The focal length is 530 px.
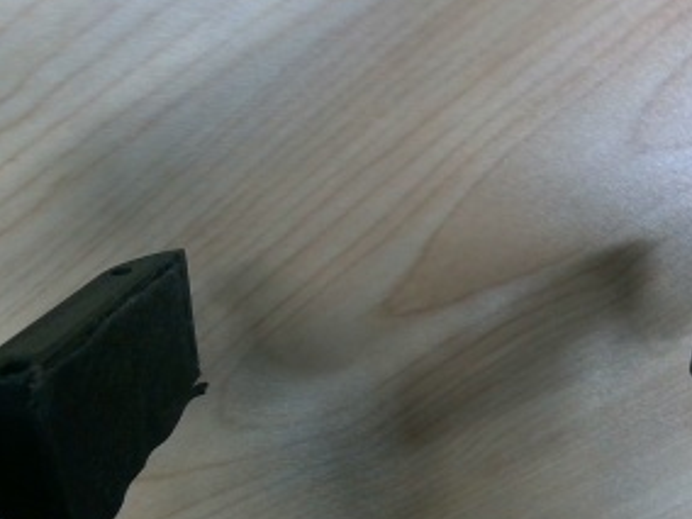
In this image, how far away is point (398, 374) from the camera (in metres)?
0.114

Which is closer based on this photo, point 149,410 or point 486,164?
point 149,410

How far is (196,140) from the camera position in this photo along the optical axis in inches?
4.29

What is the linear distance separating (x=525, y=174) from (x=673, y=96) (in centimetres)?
3.1

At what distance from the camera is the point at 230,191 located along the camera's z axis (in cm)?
11.0

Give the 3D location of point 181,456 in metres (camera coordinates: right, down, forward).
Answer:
(-0.037, 0.045, 0.124)

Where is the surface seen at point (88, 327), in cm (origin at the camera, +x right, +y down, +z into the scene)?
(-3.1, 0.8, 6.7)

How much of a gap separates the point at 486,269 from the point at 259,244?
0.047 metres

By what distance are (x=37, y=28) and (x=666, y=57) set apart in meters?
0.121

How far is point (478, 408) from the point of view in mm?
113

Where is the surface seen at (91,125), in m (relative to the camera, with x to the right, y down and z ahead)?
(-0.051, -0.027, 0.111)

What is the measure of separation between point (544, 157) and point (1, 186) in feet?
0.366

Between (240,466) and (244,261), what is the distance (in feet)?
0.157

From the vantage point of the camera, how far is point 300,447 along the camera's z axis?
120 millimetres

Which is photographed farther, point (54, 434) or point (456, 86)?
point (456, 86)

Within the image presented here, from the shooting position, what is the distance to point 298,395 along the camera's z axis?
0.118 m

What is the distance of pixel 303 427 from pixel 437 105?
0.075 meters

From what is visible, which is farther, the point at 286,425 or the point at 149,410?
the point at 286,425

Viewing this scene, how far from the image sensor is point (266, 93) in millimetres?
105

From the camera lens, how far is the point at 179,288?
8.5 centimetres

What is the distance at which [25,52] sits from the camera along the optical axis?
11.0 centimetres
